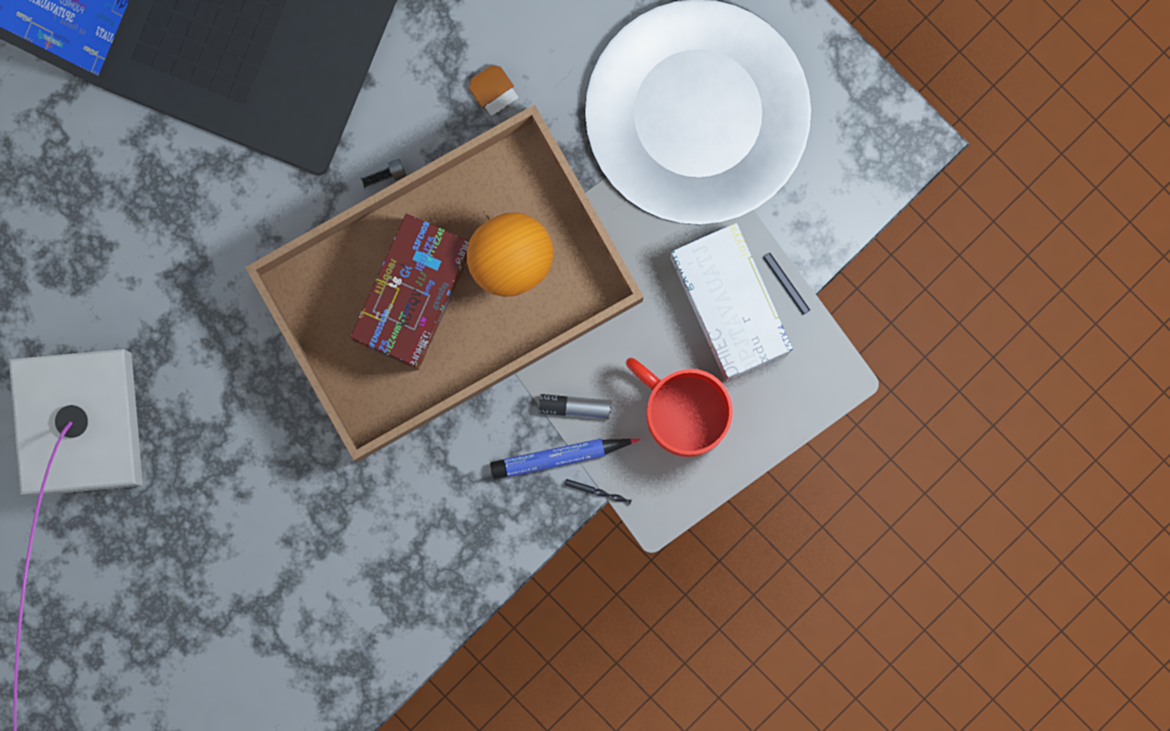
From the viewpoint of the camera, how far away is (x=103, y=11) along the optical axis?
4241mm

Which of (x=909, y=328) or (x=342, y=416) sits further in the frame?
(x=909, y=328)

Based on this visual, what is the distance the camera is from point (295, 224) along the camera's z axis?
14.027 ft

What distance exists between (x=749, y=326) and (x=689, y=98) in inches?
9.12

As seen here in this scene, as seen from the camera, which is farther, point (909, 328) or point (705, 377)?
point (909, 328)

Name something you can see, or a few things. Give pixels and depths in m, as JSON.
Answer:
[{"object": "marker", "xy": [557, 457], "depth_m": 4.246}, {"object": "mug", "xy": [686, 409], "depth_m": 4.261}]

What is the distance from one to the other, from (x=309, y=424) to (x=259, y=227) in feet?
0.61

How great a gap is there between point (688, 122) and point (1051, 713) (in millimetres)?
1183

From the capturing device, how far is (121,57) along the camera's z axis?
4271 millimetres

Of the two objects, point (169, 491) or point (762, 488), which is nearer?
point (169, 491)

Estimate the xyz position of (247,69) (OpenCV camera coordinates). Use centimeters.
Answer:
(-31.0, -27.1, 426.9)

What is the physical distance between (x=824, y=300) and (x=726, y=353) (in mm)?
1035

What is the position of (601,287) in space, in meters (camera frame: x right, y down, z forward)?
(0.016, -0.072, 4.268)

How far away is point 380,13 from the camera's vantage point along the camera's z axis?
4272 mm

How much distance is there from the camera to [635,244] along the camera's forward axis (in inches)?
168.21

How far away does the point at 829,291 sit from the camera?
5.22 m

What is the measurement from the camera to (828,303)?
521.5 centimetres

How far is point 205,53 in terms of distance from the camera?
14.009ft
